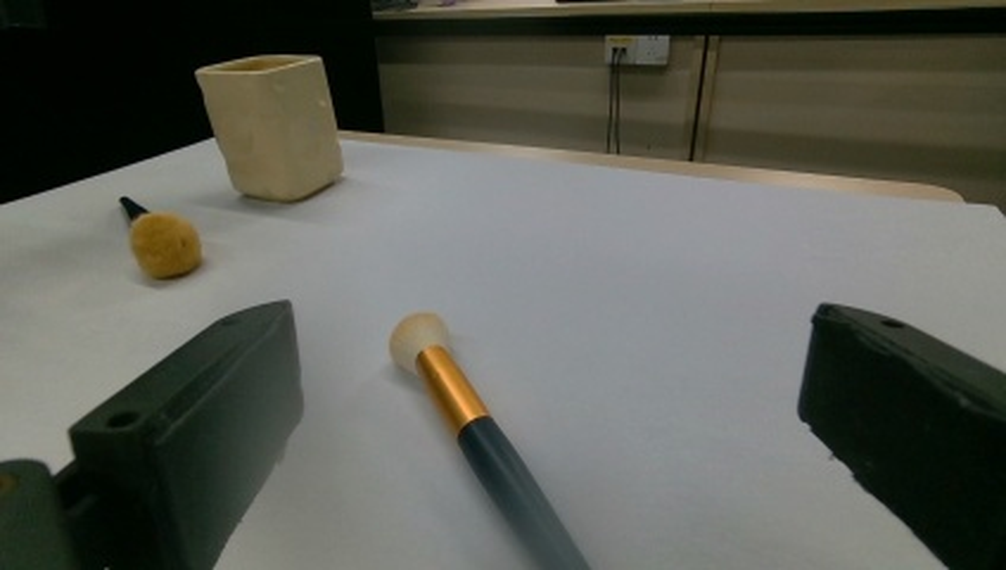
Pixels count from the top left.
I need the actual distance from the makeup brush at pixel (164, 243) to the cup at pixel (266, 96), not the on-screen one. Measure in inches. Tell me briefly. Around 5.5 inches, point to point.
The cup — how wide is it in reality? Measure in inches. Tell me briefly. That'd be about 3.8 inches.
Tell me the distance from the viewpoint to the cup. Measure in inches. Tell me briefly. Maybe 15.6 inches.
